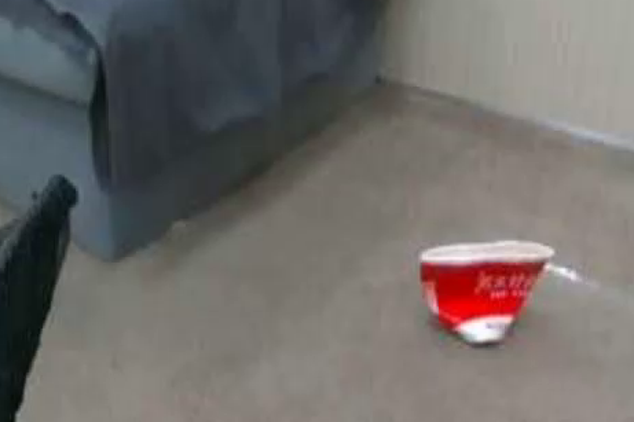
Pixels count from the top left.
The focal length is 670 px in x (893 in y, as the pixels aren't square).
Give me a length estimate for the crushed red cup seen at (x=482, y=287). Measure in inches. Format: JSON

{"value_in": 5.0}

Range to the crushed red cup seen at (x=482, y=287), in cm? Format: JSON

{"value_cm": 77.7}

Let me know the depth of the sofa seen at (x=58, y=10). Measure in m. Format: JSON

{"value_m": 0.765}

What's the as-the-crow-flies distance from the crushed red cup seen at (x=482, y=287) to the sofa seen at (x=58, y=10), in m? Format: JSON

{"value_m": 0.542}

